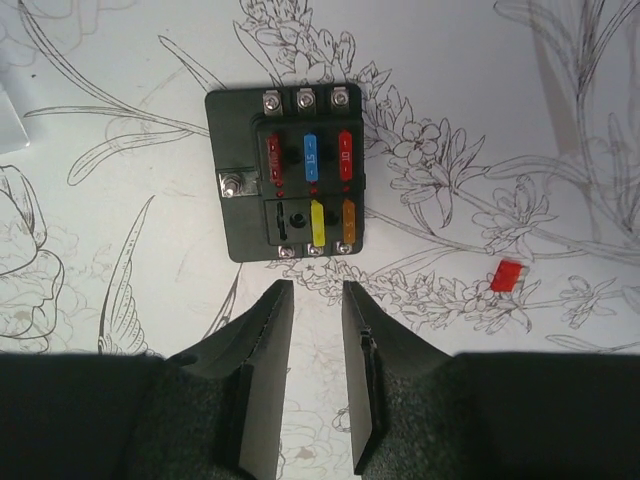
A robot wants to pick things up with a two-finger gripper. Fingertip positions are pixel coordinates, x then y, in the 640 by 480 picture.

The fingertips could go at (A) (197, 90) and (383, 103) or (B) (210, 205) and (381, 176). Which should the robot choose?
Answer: B

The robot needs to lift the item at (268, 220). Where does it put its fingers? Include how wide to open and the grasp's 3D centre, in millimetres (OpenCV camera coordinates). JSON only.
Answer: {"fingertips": [[201, 187], [385, 175]], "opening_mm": 89, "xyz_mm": [-14, -29, 189]}

